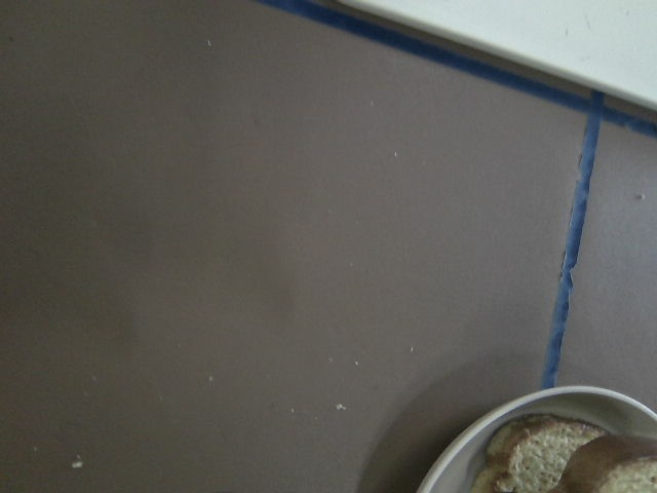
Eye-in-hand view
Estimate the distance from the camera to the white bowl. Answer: 25.8 cm
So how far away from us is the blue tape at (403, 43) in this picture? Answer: 26.3 cm
